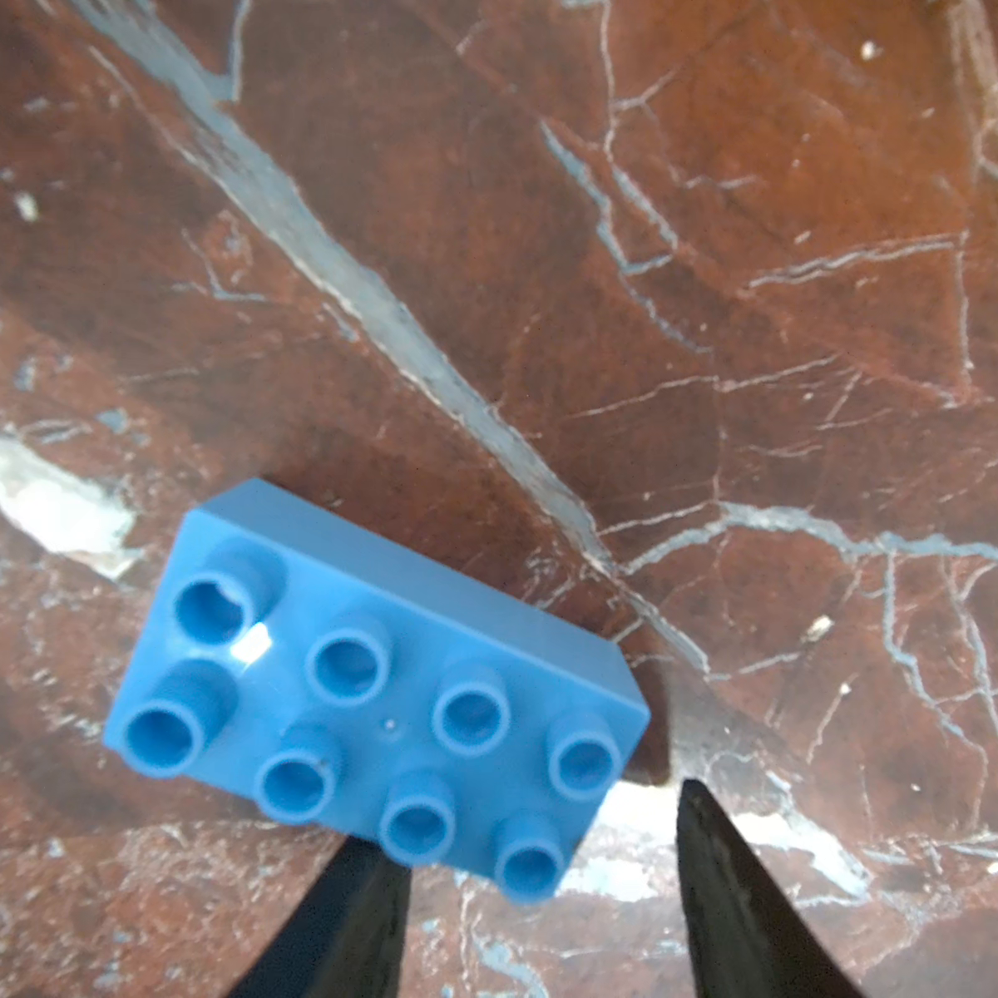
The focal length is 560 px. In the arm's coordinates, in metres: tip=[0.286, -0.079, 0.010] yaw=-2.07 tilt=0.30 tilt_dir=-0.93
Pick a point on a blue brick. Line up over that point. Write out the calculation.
Blue brick: pixel (371, 683)
Going straight down, the gripper lands at: (535, 794)
Error right in the picture ≈ -0.023 m
Error up in the picture ≈ 0.035 m
Picture right, in the arm's axes = (cos(yaw), sin(yaw)) = (cos(-2.07), sin(-2.07)) = (-0.479, -0.878)
Picture up, in the arm's axes = (-sin(yaw), cos(yaw)) = (0.878, -0.479)
Move = error right × picture right + error up × picture up = -0.023 × (-0.479, -0.878) + 0.035 × (0.878, -0.479) = (0.042, 0.003) m
New position = tip + move = (0.286, -0.079) + (0.042, 0.003) = (0.328, -0.076) m
Distance to move = √(0.042² + 0.003²) = 0.042 m
Already lined up (within 0.02 m)? 0.042 ≥ 0.02, so no
